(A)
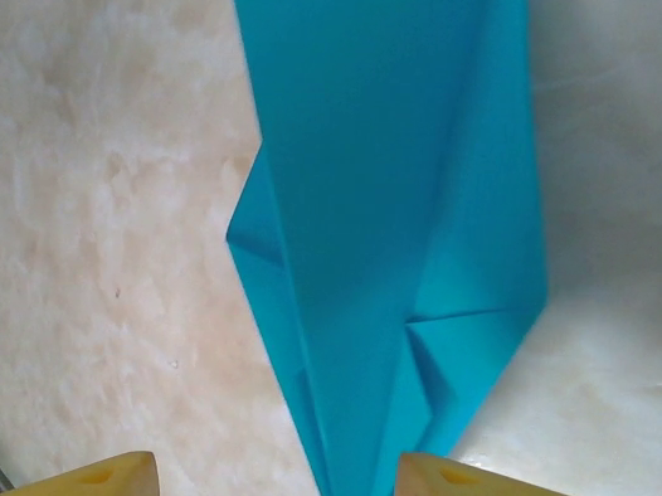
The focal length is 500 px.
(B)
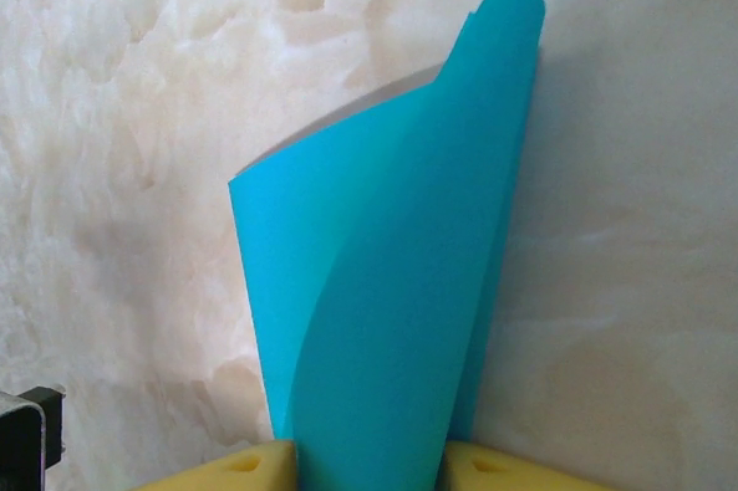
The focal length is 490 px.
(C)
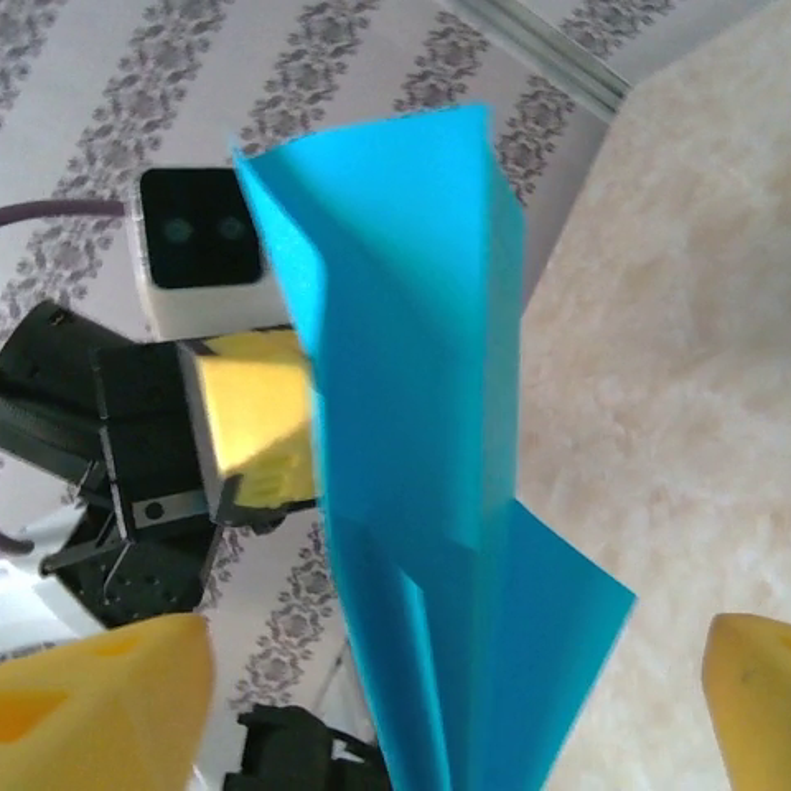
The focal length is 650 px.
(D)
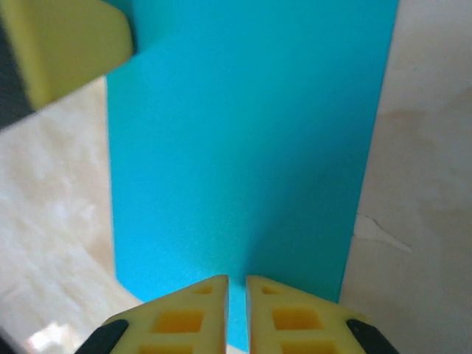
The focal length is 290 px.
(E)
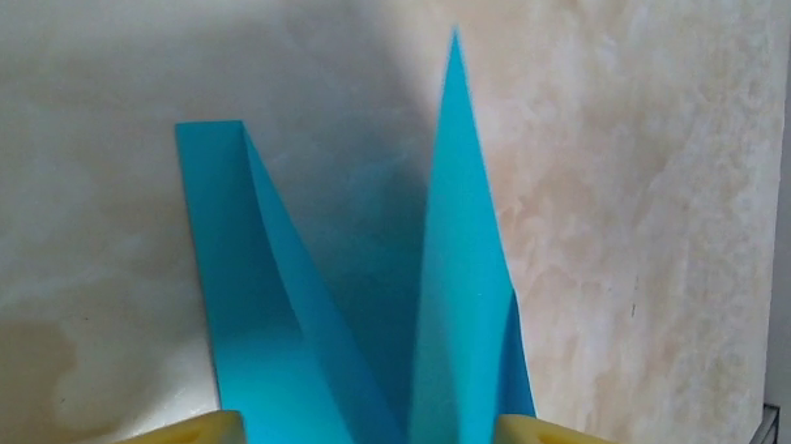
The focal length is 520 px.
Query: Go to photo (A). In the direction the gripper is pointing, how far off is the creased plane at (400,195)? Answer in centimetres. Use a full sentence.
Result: In the gripper's forward direction, the gap from the tips to the creased plane at (400,195) measures 6.7 centimetres.
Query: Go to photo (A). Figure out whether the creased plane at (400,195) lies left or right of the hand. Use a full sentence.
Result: To line up with the creased plane at (400,195), the gripper must shift right.
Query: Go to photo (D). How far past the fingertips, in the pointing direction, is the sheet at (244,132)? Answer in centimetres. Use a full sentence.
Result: Looking down the gripper's axis, the fingertips are behind the sheet at (244,132) by 1.6 centimetres.
